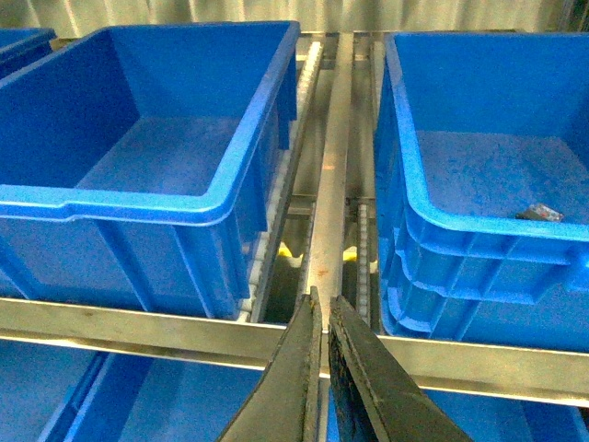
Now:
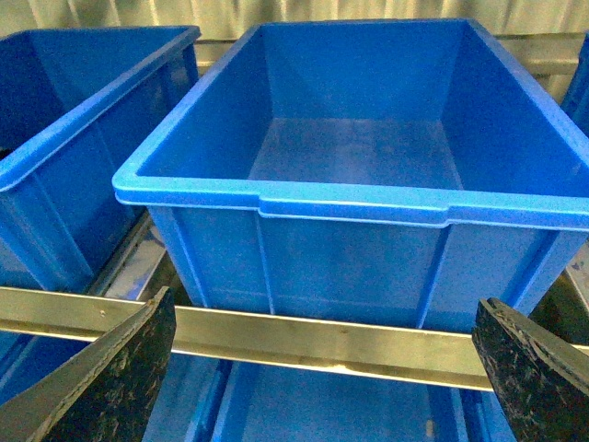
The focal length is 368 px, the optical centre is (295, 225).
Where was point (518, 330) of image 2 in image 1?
on the gripper
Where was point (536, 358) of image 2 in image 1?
on the gripper
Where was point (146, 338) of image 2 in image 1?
on the gripper
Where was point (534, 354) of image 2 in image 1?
on the gripper
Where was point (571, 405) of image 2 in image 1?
on the gripper
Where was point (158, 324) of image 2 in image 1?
on the gripper
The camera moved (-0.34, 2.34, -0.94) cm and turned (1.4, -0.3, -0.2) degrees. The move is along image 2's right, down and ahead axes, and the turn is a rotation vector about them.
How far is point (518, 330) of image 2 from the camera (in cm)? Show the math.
Match in image 1: it moves with the camera, so can't triangulate
Depth by eye: about 8.1 cm
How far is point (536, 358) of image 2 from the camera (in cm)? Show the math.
Match in image 1: it moves with the camera, so can't triangulate
Depth by eye: about 7.6 cm
